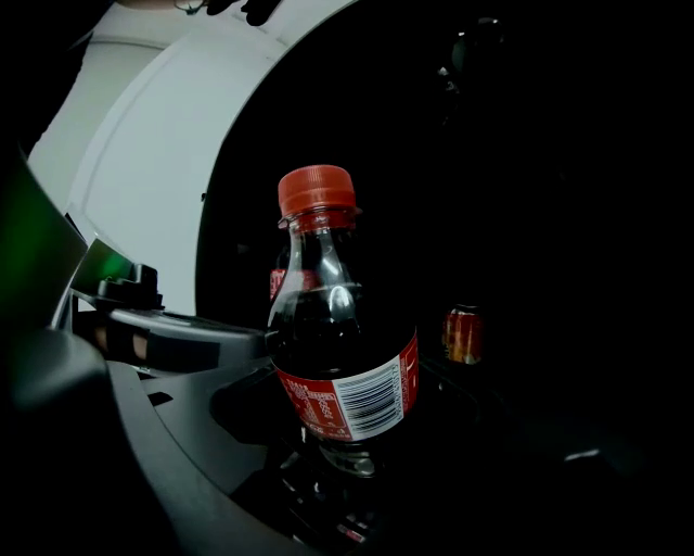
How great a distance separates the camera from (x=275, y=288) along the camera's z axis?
0.588 ft

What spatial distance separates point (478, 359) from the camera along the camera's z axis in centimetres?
15.0

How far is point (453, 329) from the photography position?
17.5cm

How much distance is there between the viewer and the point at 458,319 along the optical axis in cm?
17.2
